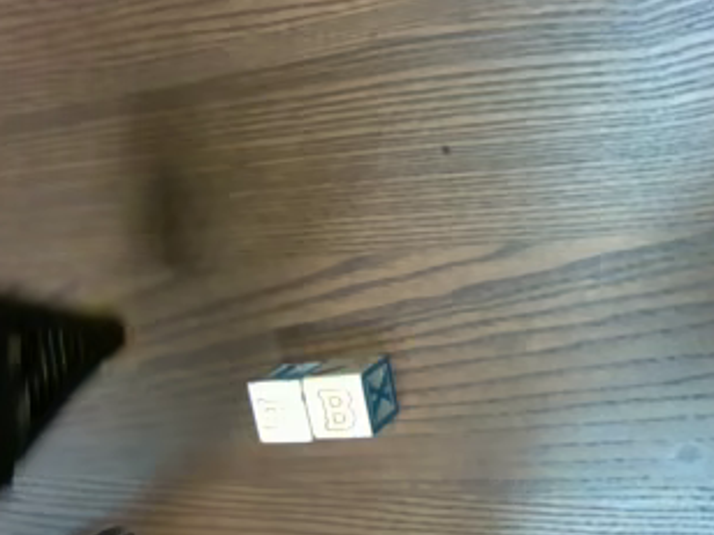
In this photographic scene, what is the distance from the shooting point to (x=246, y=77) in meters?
0.361

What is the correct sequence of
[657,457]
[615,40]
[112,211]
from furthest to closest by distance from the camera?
1. [112,211]
2. [657,457]
3. [615,40]

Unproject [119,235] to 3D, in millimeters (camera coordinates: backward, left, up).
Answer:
(-416, 124, 17)

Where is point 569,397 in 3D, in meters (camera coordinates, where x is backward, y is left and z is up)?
(-0.317, -0.092, -0.056)

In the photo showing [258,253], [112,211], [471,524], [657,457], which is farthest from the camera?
[112,211]

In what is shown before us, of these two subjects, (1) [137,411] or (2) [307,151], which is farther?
(1) [137,411]

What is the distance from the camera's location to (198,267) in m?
0.395

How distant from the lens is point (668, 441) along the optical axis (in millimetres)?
300

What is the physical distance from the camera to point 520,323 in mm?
322

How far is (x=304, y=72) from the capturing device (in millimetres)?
347

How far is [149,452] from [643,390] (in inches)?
10.95

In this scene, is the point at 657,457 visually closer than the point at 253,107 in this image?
Yes

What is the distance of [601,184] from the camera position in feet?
0.965

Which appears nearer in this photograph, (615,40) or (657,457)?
(615,40)

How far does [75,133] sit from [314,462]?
21.3cm

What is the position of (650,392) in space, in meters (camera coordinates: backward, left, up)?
(-0.300, -0.122, -0.052)

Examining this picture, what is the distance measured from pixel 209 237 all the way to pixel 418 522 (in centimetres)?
17.6

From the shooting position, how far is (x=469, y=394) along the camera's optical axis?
0.339 metres

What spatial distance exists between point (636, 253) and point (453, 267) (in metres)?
0.080

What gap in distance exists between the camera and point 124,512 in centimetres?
45.8

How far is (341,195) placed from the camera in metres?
0.350

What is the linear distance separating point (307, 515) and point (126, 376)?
129 mm

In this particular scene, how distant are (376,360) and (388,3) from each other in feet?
0.513
